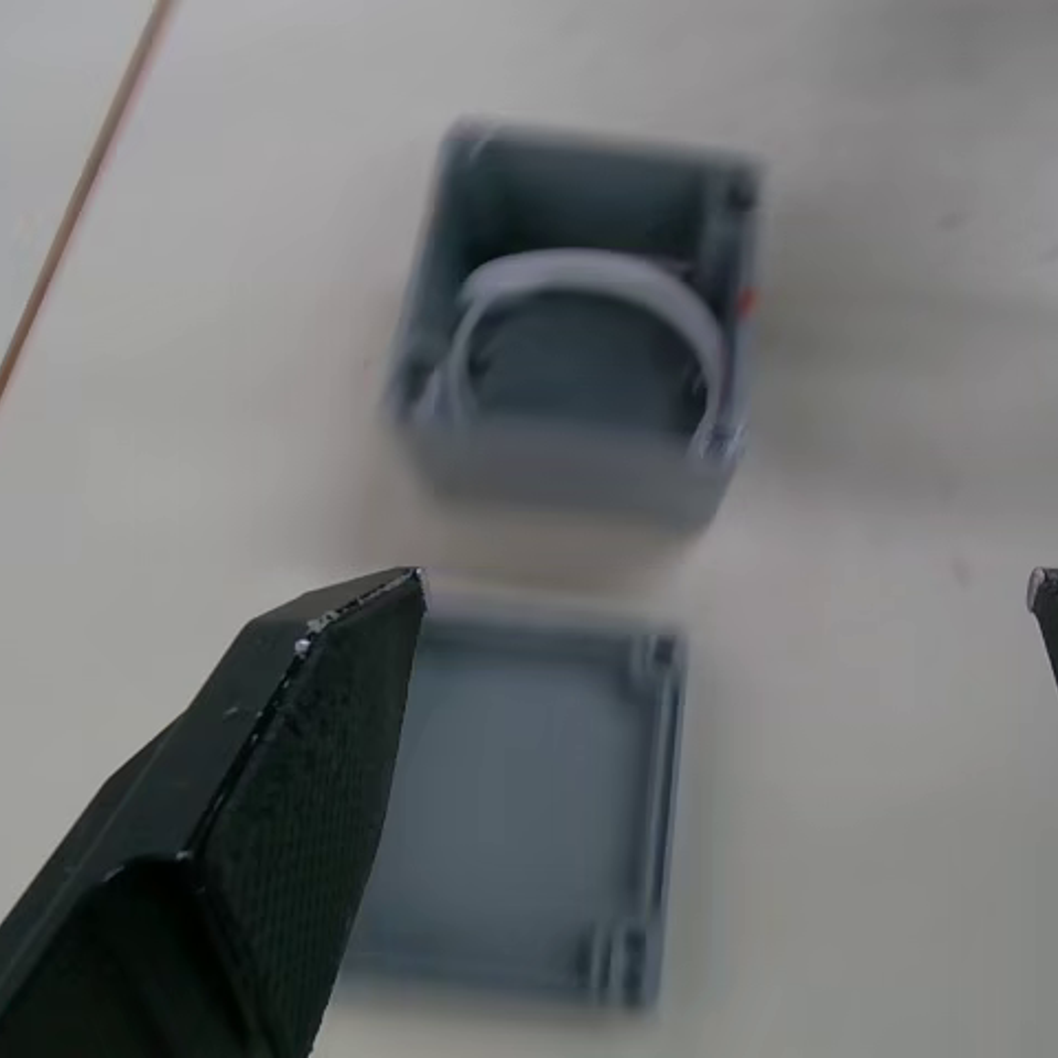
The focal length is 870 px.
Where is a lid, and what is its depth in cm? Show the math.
Location: (521, 805)
Edge pixels: (499, 992), (549, 616)
Size in the image = √((549 - 499)² + (992 - 616)²) = 379 px
True size ≈ 7.5 cm
Distance from the camera = focal length · true size / size in the image = 870 · 7.5 / 379 = 17.2 cm
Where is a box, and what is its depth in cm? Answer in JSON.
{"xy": [576, 353], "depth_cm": 21.4}
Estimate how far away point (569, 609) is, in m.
0.20
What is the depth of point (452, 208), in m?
0.20
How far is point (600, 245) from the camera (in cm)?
21.6
